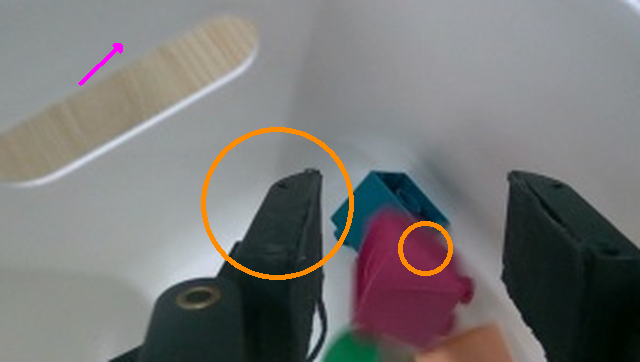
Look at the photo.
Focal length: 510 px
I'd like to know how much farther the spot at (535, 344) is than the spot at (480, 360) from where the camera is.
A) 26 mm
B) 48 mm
A)

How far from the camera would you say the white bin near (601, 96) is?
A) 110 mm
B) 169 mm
A)

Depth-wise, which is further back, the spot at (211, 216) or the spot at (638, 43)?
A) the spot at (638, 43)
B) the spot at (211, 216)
B)

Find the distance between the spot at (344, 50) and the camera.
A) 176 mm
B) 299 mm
A)

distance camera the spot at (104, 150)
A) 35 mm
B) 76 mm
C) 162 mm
C)

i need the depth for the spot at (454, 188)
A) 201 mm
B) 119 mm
A)

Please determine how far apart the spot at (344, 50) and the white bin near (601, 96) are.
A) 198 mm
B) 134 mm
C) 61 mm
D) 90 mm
D)

